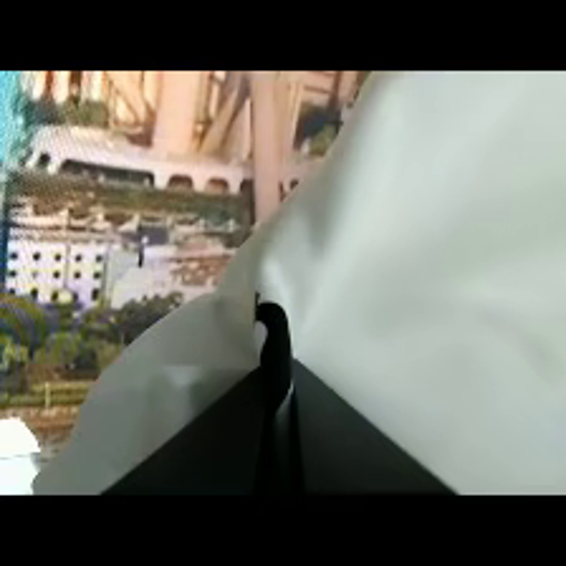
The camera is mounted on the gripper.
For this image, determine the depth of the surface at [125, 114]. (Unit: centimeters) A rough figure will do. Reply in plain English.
The depth of the surface at [125, 114] is 17 centimeters.
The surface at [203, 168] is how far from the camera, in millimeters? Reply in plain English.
From where the picture was taken, the surface at [203, 168] is about 185 millimeters away.
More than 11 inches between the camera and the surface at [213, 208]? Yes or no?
No.
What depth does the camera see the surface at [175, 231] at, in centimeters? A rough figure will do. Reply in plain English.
Measured from the camera, the surface at [175, 231] is 19 centimeters away.
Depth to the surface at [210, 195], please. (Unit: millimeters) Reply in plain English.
Measured from the camera, the surface at [210, 195] is 189 millimeters away.
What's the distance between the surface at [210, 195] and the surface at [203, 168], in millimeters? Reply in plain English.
From the surface at [210, 195] to the surface at [203, 168] it is 9 millimeters.
